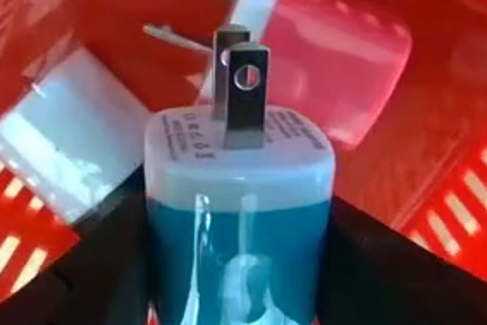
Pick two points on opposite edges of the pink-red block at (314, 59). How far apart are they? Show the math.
Actual size ≈ 3.5 cm
Edges: (231, 21), (390, 95)
Size in pixels = √((390 − 231)² + (95 − 21)²) = 175 px
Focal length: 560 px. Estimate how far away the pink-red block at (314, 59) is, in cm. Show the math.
Depth = focal length × actual size / size in pixels = 560 × 3.5 / 175 = 11.2 cm
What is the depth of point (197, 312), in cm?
9.4
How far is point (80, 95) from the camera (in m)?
0.131
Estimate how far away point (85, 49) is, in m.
0.137
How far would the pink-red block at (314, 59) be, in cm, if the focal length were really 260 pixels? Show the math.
Depth = focal length × actual size / size in pixels = 260 × 3.5 / 175 = 5.2 cm
